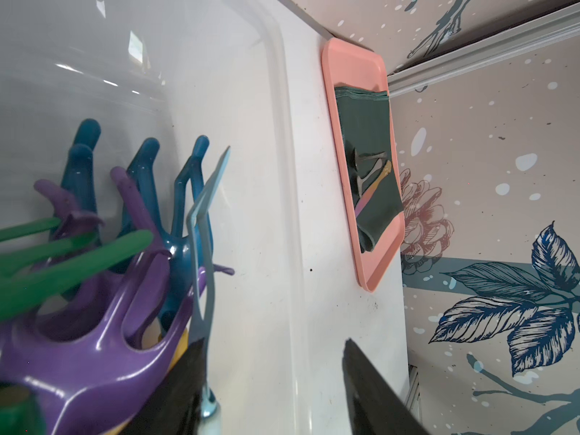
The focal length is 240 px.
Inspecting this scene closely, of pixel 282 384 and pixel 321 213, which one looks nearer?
pixel 282 384

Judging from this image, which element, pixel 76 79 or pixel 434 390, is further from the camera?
pixel 434 390

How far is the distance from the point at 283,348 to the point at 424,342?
24.02 inches

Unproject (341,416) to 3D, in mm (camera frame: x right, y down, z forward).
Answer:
(73, 270, 364)

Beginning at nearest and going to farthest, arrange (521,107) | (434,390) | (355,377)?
(355,377) < (521,107) < (434,390)

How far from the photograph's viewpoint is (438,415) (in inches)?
28.13

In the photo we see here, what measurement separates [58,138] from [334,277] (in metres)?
0.326

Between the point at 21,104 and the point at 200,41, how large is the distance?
0.428ft

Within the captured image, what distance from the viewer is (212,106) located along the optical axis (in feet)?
0.657

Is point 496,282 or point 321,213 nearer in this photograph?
point 321,213

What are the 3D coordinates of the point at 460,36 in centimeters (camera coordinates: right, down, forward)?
(37.2, -37.1, 55.3)

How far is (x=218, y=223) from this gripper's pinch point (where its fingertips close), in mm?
128

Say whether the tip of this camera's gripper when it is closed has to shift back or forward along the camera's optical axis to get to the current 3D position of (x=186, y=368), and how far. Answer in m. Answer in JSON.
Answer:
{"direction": "back", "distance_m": 0.019}

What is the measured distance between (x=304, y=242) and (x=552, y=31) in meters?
0.605

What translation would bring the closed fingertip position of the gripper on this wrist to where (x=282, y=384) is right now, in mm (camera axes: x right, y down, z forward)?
(-3, 117, 167)

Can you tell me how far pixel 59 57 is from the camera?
0.122 meters

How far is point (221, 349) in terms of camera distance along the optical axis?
0.202m

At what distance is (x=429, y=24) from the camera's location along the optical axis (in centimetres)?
48.9

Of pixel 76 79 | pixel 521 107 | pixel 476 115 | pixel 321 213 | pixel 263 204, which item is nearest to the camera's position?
pixel 76 79

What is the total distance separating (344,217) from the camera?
0.392 metres

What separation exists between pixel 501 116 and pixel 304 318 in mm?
586

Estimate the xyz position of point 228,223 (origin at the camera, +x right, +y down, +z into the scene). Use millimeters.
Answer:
(-55, 5, 210)

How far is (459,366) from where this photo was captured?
26.12 inches

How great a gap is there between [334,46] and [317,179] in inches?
7.50

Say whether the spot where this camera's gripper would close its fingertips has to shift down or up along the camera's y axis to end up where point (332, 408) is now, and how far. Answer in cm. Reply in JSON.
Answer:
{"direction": "down", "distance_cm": 19.6}

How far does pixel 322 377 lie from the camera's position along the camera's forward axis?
1.068 ft

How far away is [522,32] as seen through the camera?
0.490 meters
